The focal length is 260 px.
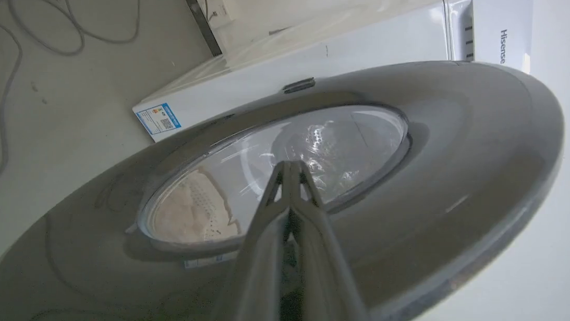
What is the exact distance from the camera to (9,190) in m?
0.447

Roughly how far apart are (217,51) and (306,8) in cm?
39.3

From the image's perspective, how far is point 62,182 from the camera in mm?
524

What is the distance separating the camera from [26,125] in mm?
481

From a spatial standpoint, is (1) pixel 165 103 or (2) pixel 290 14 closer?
(1) pixel 165 103

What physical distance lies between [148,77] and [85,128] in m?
0.237

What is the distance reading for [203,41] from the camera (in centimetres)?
97.0

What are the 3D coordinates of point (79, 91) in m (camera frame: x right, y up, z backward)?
(-0.459, 0.154, -0.570)

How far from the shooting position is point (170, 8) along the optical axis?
838 millimetres

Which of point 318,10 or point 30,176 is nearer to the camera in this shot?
point 30,176

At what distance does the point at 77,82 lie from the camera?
57.0cm

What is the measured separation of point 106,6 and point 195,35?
0.326 meters

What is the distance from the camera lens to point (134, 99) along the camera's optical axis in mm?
690

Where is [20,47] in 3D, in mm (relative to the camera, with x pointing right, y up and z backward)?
(-512, 218, -479)

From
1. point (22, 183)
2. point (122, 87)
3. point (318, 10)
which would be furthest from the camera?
point (318, 10)

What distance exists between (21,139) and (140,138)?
247mm

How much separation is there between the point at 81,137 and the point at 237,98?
13.99 inches

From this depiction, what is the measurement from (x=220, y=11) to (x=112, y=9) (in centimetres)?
43.6

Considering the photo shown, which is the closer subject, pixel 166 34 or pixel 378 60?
pixel 378 60

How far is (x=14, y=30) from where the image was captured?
0.471 meters

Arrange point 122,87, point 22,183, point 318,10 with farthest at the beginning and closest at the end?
point 318,10
point 122,87
point 22,183

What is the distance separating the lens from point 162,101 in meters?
0.707

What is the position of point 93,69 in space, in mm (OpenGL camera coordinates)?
(-451, 214, -602)
